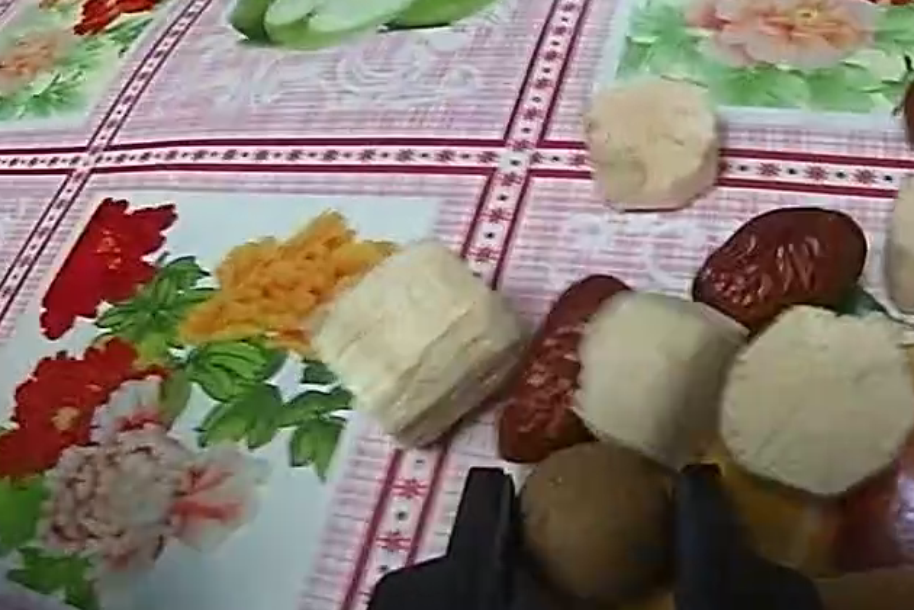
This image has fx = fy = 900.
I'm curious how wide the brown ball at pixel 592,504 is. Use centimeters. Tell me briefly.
I'd put it at 1.7 centimetres.

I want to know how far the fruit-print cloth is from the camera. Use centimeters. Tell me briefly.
Roughly 12.0 centimetres.

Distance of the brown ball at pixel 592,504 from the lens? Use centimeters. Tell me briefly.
The camera is 10.2 centimetres from the brown ball at pixel 592,504.

